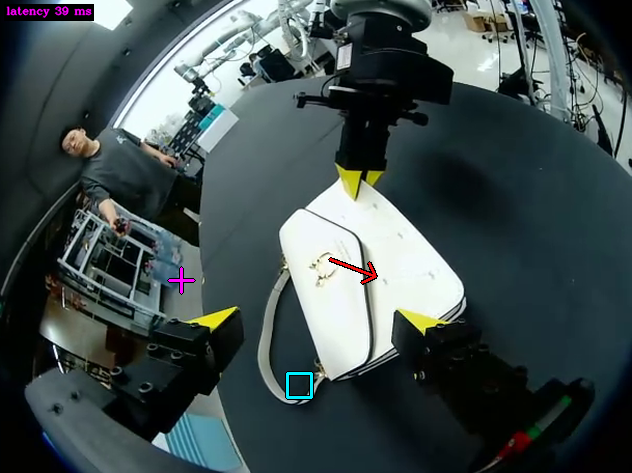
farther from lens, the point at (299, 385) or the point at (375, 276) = the point at (299, 385)
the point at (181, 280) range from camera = 2796 millimeters
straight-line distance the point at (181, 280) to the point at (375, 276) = 3392 millimeters
